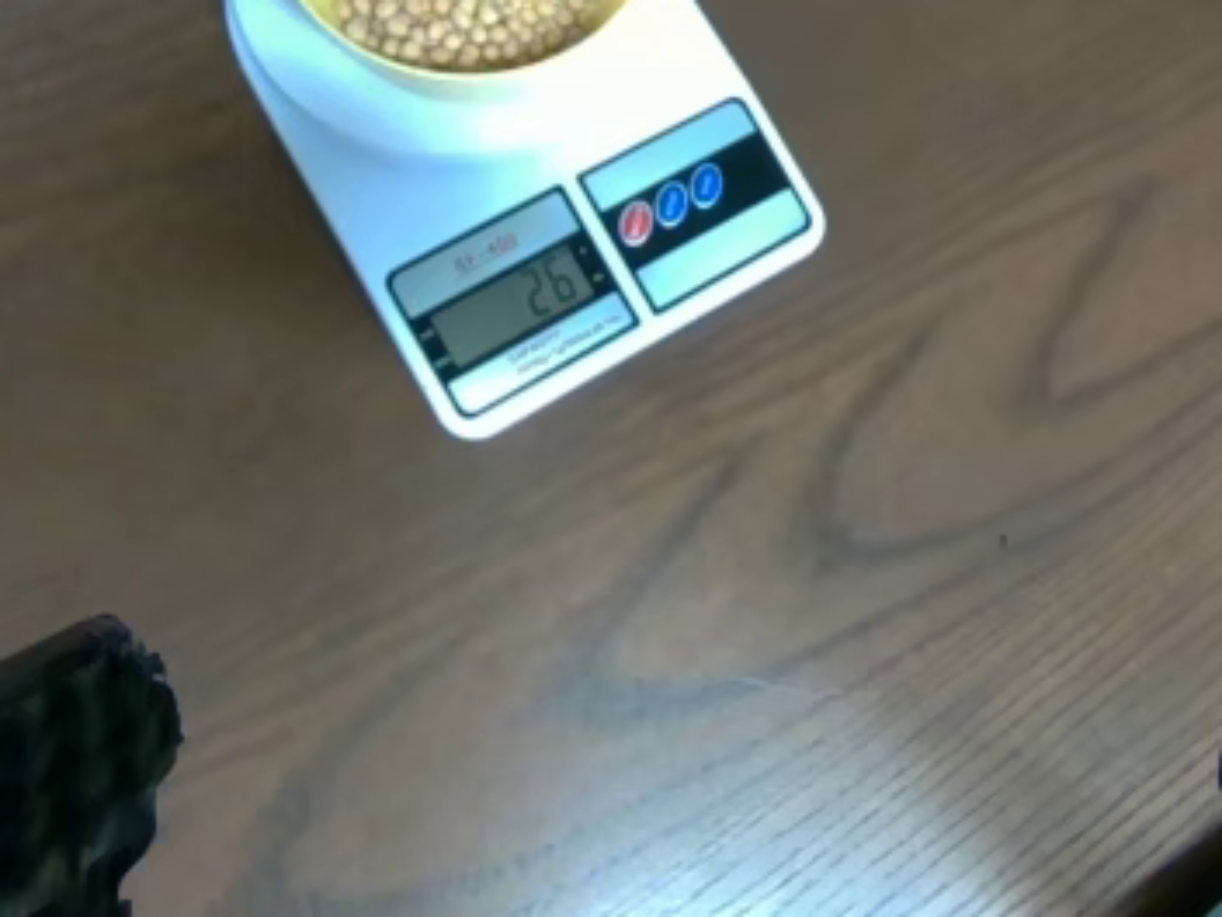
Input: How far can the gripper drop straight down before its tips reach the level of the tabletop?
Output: Approx. 28.5 cm
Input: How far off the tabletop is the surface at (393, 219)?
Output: Approx. 2.2 cm
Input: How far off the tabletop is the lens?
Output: Approx. 38.5 cm
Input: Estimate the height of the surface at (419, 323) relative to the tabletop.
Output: Approx. 1.9 cm
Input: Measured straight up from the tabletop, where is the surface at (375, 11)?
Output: Approx. 4.9 cm
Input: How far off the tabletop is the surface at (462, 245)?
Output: Approx. 2.1 cm
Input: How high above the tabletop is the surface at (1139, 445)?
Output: Approx. 0.0 cm
